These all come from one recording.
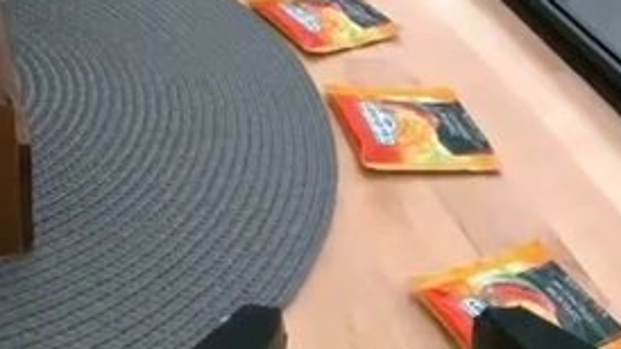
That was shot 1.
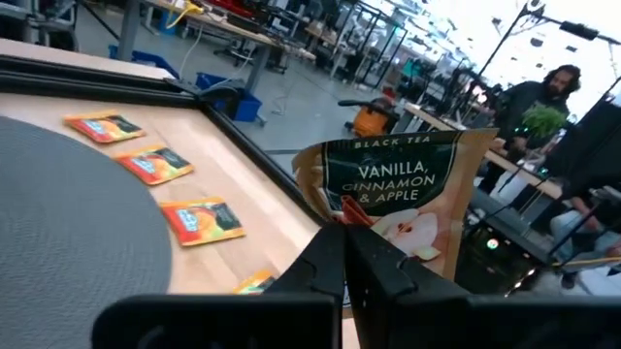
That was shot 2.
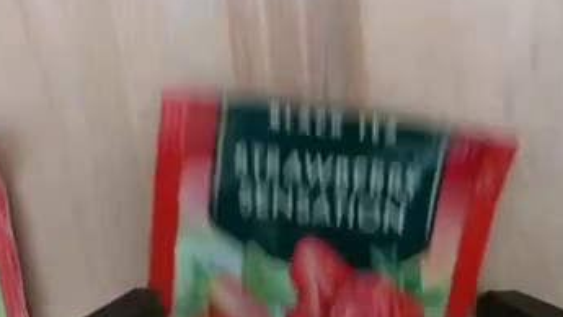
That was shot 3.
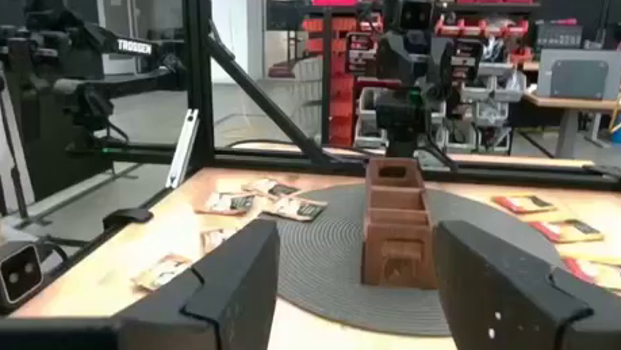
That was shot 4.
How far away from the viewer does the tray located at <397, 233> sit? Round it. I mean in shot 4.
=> 44 centimeters
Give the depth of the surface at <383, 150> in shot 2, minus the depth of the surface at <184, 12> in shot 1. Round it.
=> -31 centimeters
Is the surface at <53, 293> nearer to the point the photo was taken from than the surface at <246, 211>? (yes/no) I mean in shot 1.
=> Yes
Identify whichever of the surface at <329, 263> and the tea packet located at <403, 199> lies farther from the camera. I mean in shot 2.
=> The tea packet located at <403, 199>
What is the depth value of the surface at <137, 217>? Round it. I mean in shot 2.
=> 30 centimeters
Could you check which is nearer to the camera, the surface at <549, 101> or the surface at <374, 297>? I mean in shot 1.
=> The surface at <374, 297>
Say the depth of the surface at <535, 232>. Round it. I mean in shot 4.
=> 56 centimeters
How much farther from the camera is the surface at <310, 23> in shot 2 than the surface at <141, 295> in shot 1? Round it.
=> 455 centimeters
